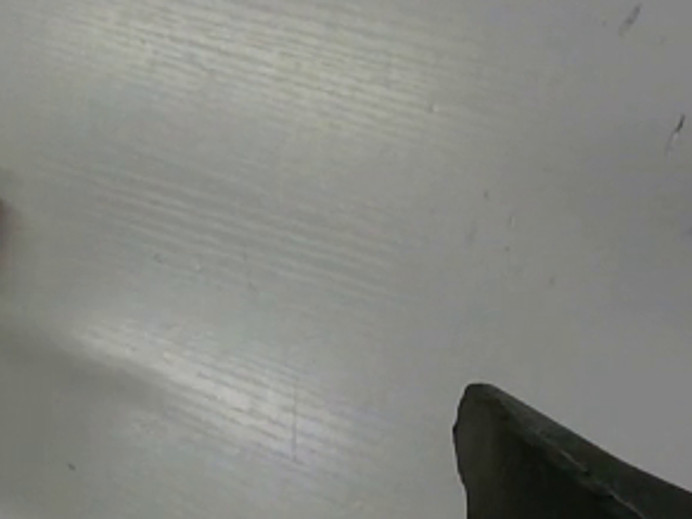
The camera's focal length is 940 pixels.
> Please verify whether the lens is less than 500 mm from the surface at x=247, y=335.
yes
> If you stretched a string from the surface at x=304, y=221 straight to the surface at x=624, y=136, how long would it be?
approximately 103 mm
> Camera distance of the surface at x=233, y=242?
approximately 327 mm
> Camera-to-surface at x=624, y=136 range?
approximately 291 mm
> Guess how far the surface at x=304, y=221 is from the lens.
approximately 320 mm
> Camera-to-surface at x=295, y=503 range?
approximately 323 mm
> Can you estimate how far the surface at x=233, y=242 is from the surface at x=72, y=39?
approximately 101 mm
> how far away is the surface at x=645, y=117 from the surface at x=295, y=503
approximately 168 mm
